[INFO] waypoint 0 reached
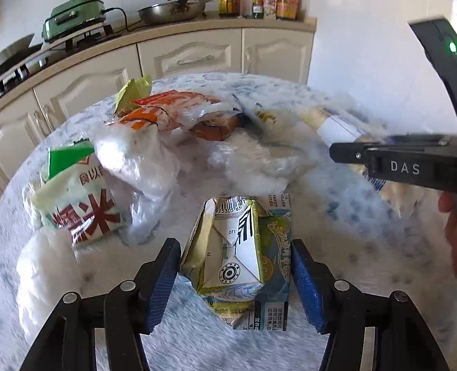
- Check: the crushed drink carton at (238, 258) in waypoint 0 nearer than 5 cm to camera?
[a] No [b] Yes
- [a] No
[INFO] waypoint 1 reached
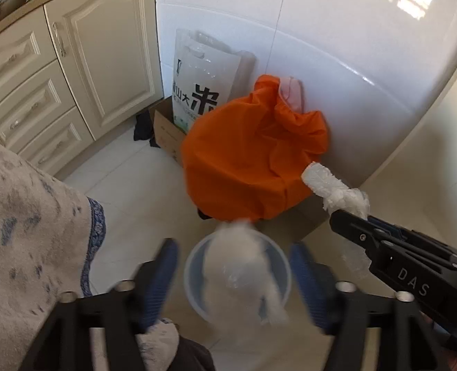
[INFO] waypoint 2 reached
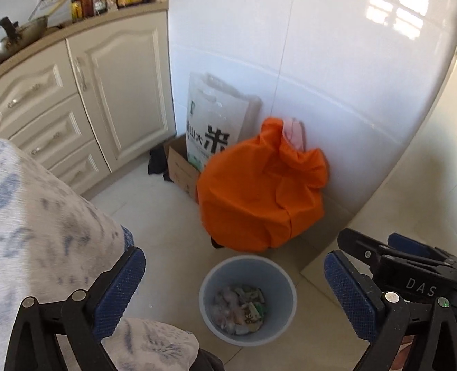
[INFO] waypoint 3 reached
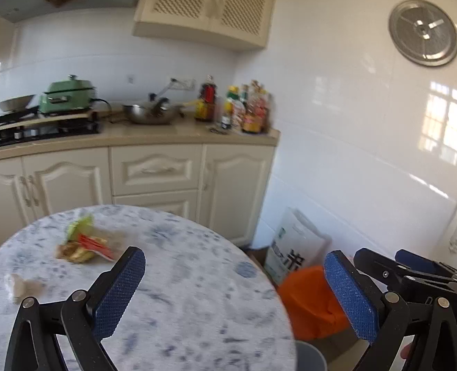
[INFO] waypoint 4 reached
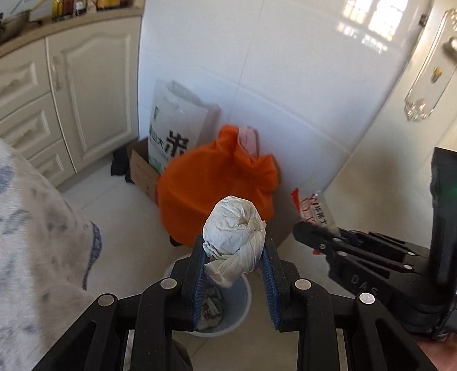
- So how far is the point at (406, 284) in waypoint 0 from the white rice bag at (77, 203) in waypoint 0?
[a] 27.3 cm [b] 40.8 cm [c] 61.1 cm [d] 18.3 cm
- [a] 27.3 cm
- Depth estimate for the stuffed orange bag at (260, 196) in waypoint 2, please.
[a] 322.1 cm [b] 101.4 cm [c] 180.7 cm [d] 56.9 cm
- [d] 56.9 cm
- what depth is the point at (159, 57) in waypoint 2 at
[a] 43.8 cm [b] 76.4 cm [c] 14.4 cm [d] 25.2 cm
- [b] 76.4 cm
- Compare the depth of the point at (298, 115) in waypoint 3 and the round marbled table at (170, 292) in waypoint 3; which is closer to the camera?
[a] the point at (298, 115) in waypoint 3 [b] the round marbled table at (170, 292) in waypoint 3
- [b] the round marbled table at (170, 292) in waypoint 3
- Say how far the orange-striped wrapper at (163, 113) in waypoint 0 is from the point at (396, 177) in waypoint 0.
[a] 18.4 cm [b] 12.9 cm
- [a] 18.4 cm
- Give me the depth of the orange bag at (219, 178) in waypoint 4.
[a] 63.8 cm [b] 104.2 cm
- [a] 63.8 cm
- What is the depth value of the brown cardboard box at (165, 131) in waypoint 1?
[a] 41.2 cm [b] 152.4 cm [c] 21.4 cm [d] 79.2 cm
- [d] 79.2 cm
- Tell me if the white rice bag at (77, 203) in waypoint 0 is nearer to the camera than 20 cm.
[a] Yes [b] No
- [a] Yes
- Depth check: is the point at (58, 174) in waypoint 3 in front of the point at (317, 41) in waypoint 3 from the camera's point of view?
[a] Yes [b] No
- [a] Yes
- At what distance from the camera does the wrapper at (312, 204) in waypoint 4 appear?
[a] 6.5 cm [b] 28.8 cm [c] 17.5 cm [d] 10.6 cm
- [c] 17.5 cm
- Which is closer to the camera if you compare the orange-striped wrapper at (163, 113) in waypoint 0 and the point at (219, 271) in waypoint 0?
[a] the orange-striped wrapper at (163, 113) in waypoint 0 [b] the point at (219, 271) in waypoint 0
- [b] the point at (219, 271) in waypoint 0
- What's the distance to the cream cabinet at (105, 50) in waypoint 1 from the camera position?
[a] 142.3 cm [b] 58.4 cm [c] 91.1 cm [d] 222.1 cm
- [b] 58.4 cm
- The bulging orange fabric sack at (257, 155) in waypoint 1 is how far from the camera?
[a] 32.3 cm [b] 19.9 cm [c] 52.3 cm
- [c] 52.3 cm
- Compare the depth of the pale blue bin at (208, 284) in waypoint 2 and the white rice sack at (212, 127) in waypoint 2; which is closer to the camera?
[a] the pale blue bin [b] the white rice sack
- [a] the pale blue bin
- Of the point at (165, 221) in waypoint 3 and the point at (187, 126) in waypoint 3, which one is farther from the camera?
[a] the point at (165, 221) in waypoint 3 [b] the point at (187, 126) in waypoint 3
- [b] the point at (187, 126) in waypoint 3
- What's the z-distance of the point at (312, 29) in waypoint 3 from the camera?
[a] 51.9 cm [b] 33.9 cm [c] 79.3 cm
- [c] 79.3 cm
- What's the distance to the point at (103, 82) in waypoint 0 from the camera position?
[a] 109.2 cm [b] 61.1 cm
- [b] 61.1 cm
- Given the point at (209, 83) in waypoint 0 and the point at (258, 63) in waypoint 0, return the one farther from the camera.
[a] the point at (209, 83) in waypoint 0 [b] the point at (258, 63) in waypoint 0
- [b] the point at (258, 63) in waypoint 0
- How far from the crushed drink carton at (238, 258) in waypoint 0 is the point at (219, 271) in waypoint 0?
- 1.1 cm
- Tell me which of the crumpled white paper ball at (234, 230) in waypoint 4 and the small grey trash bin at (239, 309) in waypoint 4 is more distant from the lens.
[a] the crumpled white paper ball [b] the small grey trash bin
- [b] the small grey trash bin
